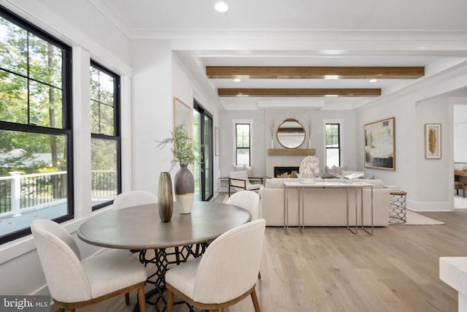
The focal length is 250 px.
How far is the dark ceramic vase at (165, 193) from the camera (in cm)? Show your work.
Edge pixels: (165, 171), (165, 222)
True span ≈ 36.2 cm
Span in the image = 222 - 171 = 51 px
Depth = focal length × true span / span in the image = 250 × 36.2 / 51 = 177.5 cm
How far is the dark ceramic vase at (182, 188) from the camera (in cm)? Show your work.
Edge pixels: (184, 163), (184, 213)
True span ≈ 40.1 cm
Span in the image = 213 - 163 = 50 px
Depth = focal length × true span / span in the image = 250 × 40.1 / 50 = 200.5 cm
